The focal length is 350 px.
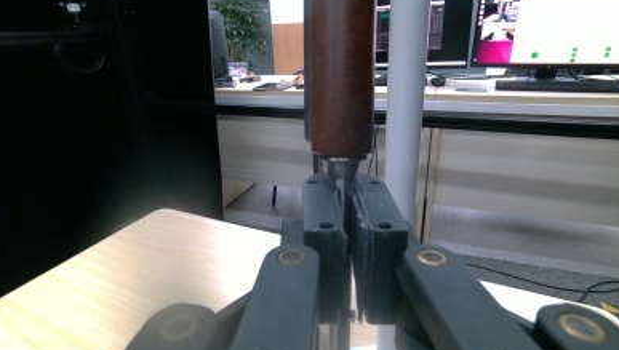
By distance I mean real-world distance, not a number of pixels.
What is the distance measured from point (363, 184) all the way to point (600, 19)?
1.682m

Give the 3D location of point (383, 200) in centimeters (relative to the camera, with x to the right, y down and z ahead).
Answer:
(1.9, 0.7, 9.1)

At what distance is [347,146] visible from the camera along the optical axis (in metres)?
0.099

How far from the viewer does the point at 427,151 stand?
1.483 metres

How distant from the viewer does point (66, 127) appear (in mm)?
1342

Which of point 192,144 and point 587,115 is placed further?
point 192,144

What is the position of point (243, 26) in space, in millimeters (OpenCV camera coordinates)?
(-896, -2032, 4760)

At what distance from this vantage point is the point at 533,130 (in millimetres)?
946

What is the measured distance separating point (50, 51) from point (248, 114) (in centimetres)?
75.3

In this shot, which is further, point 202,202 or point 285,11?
point 285,11

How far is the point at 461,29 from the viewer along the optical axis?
1550 mm

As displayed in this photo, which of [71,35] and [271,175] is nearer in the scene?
[71,35]

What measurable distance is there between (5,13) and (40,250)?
826 millimetres

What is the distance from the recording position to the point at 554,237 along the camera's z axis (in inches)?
65.18

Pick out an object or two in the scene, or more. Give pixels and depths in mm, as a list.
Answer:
- dark polished wooden handle (339, 67): 95 mm

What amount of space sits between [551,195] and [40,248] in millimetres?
1966

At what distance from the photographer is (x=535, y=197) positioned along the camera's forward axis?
1372 millimetres

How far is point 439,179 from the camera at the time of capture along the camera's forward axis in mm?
1508
